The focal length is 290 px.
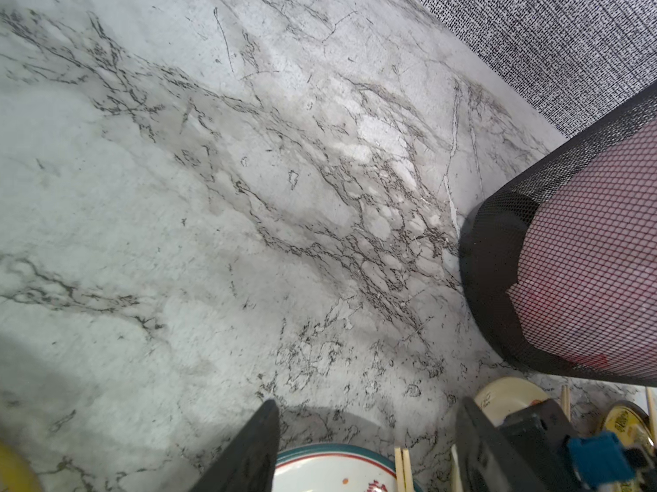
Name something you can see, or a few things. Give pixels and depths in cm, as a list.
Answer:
- plate (328, 474): 17.2 cm
- pink bag (637, 251): 15.0 cm

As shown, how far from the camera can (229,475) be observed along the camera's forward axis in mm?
66

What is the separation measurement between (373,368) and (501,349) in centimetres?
13.3

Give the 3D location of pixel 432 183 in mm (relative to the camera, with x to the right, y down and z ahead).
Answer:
(110, -61, 295)

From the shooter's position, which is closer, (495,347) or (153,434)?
(153,434)

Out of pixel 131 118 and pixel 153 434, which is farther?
pixel 131 118

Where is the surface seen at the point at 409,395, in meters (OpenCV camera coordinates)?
(0.063, 0.107, 0.219)

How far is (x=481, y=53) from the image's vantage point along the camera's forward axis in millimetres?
431

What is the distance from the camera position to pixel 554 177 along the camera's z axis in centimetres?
22.6

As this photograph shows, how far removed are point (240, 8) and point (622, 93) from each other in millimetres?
542

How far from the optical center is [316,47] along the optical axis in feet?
0.943

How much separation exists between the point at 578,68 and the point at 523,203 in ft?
1.098

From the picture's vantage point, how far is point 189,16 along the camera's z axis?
0.805 ft

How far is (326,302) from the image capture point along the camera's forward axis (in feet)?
0.713

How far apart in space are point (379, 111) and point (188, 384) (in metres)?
0.269

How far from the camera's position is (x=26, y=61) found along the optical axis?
0.196m

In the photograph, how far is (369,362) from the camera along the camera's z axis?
8.50 inches

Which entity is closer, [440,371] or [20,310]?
[20,310]
